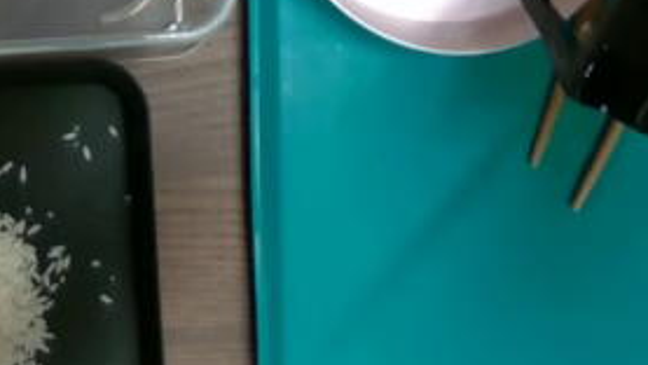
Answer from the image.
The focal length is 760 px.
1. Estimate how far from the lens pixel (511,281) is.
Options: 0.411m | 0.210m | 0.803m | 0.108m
0.411m
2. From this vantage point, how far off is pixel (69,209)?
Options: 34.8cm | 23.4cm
34.8cm
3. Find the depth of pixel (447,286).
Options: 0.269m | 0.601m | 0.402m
0.402m
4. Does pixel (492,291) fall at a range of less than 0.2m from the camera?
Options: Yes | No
No
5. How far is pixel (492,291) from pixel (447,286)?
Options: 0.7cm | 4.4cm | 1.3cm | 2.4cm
2.4cm
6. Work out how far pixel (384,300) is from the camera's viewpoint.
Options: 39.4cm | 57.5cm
39.4cm
